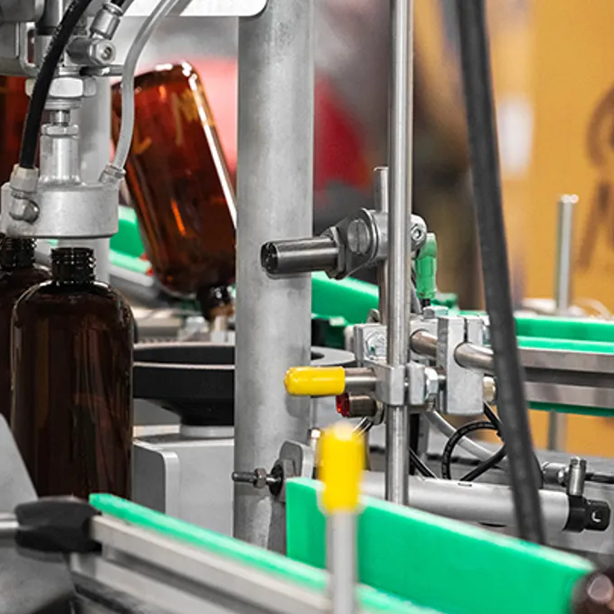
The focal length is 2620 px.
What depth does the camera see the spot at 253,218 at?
Its depth is about 167 cm.
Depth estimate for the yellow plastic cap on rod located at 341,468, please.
Looks like 120 cm.
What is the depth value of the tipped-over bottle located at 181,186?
Approximately 206 cm.
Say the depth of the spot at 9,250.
Around 171 cm.
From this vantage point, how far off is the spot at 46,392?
Approximately 162 cm.
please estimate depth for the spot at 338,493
I'd estimate 120 cm.
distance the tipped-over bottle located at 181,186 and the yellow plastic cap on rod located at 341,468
Approximately 88 cm.
